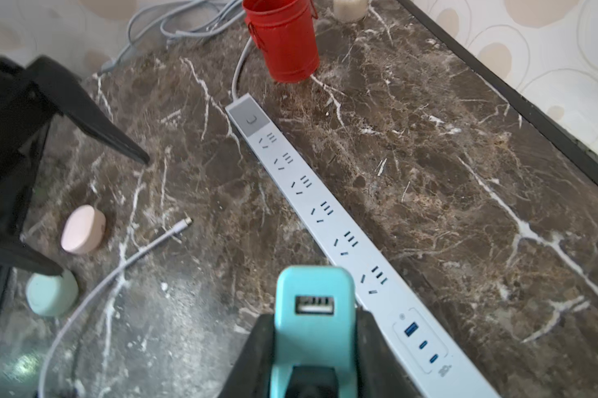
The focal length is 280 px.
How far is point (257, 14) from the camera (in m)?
0.377
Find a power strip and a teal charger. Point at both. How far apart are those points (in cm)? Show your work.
Power strip: at (456, 390), depth ~ 20.9 cm
Teal charger: at (313, 369), depth ~ 7.8 cm
Offset in the image plane ~ 14.9 cm
Depth offset = 20.9 - 7.8 = 13.1 cm
Total distance = sqrt(offset in the image plane**2 + depth offset**2) = sqrt(14.9**2 + 13.1**2) = 19.8 cm
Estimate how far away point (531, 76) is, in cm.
38.1
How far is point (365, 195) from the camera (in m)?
0.337
